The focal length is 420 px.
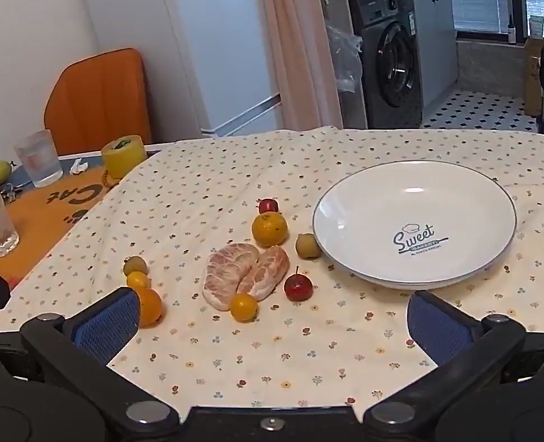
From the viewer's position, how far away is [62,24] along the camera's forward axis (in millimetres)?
1267

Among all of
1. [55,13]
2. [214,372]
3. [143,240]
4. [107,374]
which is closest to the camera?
[107,374]

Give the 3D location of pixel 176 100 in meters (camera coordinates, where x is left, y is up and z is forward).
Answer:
(0.297, 0.371, 1.239)

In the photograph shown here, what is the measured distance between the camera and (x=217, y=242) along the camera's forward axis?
0.49m

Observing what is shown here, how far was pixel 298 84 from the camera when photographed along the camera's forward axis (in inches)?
55.32

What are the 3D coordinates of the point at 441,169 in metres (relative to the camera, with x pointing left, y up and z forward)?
(-0.199, 0.058, 0.457)

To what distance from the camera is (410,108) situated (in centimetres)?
213.0

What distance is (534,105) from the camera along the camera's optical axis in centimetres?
210.4

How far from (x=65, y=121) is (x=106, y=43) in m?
0.32

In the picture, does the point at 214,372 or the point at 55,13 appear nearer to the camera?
the point at 214,372

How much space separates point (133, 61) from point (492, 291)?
3.985 feet

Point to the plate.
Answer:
(473, 259)

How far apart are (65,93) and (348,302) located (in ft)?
4.44

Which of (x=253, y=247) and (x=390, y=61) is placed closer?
(x=253, y=247)

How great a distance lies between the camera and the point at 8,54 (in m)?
1.15

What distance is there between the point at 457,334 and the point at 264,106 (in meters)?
1.36

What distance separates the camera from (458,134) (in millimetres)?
595

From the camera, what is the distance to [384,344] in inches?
12.65
